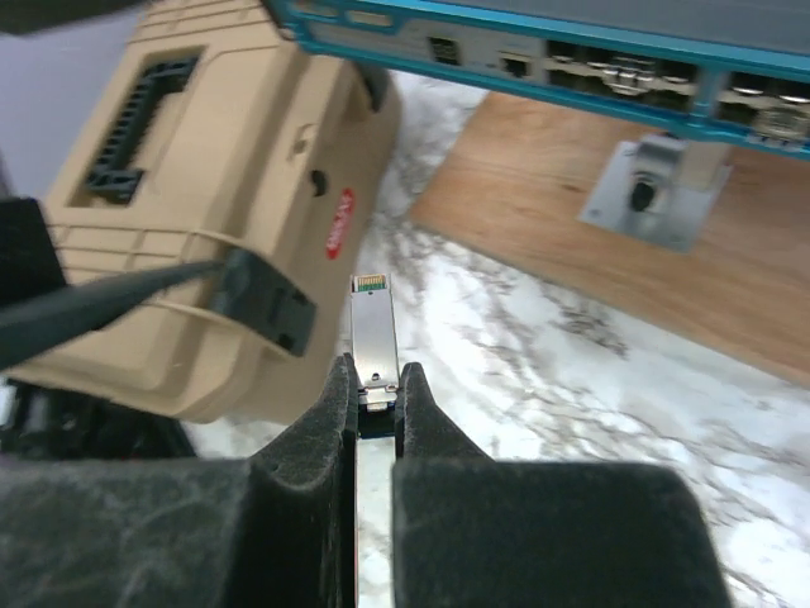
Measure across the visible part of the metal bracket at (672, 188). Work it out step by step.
Actual size ~ 10.0 cm
Endpoints: (608, 166), (713, 203)
Apparent size = sqrt((713 - 608)**2 + (203 - 166)**2) = 111 px
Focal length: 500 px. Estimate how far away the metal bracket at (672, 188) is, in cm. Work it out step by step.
Distance from the camera = focal length * actual size / apparent size = 500 * 10.0 / 111 = 45.0 cm
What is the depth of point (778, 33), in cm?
15.3
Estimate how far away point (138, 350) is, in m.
0.320
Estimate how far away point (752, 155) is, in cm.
44.6
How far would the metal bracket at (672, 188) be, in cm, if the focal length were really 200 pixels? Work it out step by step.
Distance from the camera = focal length * actual size / apparent size = 200 * 10.0 / 111 = 18.0 cm
